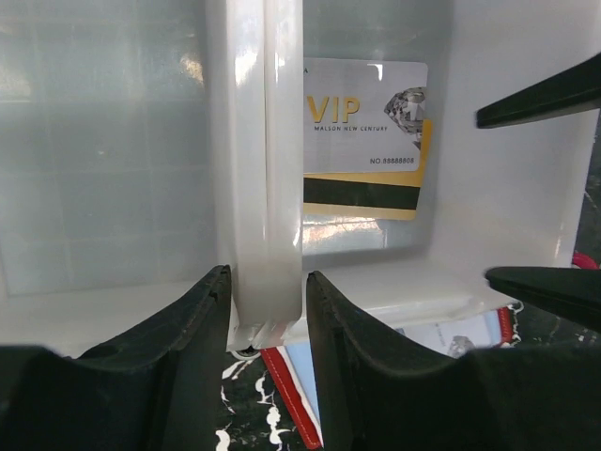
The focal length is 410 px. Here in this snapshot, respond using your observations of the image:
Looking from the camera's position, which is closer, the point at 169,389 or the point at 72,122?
the point at 169,389

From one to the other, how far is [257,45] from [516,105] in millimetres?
75

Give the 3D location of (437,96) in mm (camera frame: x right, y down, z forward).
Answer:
(75, -71, 228)

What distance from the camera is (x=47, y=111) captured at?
0.169 meters

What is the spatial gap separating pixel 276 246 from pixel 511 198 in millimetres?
118

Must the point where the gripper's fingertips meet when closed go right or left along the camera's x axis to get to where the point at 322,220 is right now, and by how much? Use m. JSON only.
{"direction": "right", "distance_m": 0.024}

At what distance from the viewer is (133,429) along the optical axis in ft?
0.177

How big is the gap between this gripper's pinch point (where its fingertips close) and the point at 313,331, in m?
0.031

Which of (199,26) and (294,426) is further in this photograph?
(294,426)

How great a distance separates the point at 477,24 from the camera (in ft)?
0.715

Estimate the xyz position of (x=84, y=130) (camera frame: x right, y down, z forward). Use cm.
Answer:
(-9.7, -4.3, 17.6)

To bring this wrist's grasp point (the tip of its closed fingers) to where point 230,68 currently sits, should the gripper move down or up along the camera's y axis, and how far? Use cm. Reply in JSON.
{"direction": "up", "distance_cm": 6.3}

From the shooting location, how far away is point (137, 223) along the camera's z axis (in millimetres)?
193

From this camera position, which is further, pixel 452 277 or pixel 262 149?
pixel 452 277

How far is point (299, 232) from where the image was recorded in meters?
0.129

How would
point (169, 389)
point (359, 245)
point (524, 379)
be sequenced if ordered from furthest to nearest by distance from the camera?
point (359, 245), point (169, 389), point (524, 379)

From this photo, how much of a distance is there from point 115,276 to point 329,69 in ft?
0.490

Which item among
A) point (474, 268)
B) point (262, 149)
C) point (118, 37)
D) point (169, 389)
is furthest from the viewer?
point (474, 268)

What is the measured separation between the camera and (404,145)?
22.9 cm

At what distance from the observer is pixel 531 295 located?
122 mm

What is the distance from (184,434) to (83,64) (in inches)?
6.35

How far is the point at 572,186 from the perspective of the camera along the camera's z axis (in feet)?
0.518

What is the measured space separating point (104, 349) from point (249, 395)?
18.4 cm

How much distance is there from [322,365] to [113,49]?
158 millimetres

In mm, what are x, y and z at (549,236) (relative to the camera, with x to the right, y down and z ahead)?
(98, 4, 166)

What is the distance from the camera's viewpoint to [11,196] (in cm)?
17.3

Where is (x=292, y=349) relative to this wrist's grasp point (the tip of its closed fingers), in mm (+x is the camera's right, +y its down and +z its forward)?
(8, 49, 75)
